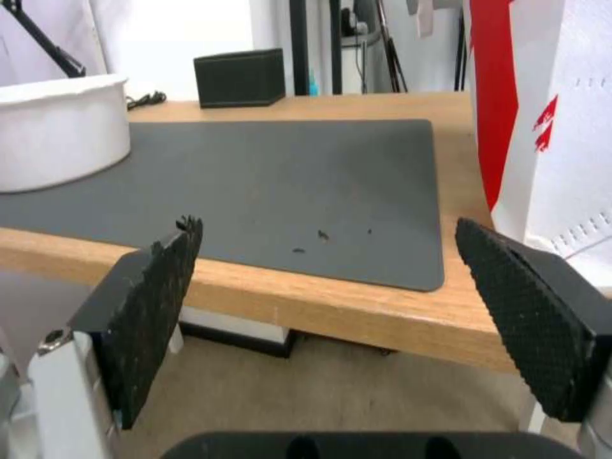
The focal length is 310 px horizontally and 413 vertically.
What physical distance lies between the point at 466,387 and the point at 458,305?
3.367 feet

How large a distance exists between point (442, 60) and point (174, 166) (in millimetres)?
2790

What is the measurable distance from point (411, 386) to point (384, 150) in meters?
0.856

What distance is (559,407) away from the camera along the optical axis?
3.13 inches

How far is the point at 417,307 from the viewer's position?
227mm

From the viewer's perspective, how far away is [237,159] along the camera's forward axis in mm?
481

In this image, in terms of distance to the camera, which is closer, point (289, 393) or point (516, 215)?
point (516, 215)

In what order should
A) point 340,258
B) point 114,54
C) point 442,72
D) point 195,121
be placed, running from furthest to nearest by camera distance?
point 442,72
point 114,54
point 195,121
point 340,258

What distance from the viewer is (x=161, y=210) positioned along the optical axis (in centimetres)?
37.0

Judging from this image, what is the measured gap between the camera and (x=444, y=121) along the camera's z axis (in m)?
0.550

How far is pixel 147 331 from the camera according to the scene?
0.288ft

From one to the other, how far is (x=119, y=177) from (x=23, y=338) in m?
0.960

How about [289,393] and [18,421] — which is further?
[289,393]

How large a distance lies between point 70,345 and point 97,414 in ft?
0.046

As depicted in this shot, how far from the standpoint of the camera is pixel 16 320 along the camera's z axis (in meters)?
1.034

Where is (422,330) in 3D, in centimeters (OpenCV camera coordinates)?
(8.2, 5.4, 22.2)

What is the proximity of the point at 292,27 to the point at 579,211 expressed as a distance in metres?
0.898

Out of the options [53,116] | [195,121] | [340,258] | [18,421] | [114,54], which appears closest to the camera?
[18,421]

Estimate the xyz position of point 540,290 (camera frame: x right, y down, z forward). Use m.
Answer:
(0.065, 0.013, 0.086)

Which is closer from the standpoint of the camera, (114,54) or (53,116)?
(53,116)

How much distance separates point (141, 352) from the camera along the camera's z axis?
8.4 centimetres

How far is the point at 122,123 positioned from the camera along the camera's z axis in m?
0.504

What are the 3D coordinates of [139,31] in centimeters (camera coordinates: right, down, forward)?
(-51.5, -45.9, 95.1)
